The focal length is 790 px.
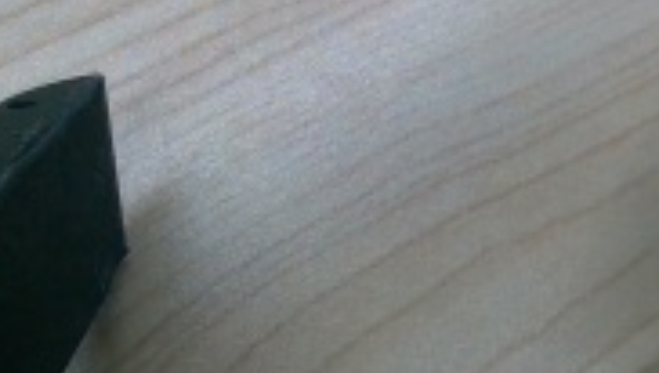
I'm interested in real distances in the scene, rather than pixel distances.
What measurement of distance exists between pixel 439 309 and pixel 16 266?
5.1 cm

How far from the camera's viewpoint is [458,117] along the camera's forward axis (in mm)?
110

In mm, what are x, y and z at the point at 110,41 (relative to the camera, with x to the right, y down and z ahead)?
(-32, -21, 116)

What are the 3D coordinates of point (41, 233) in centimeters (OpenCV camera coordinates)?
(-2.8, 0.4, 7.8)

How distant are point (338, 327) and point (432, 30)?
0.05 m

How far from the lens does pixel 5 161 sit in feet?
0.24

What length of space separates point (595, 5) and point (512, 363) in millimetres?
55

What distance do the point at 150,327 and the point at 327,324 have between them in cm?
2.2

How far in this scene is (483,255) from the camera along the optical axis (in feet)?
0.34

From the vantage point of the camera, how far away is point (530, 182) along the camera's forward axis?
0.347 ft

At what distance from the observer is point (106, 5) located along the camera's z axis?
0.12 m

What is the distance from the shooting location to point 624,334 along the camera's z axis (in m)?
0.10

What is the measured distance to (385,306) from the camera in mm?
101

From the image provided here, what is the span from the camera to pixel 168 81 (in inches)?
4.47

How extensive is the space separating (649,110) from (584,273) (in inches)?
1.04

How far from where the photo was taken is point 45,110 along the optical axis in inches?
3.28

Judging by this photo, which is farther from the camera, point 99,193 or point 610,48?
point 610,48

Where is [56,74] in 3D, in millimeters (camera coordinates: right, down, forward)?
(-39, -16, 115)
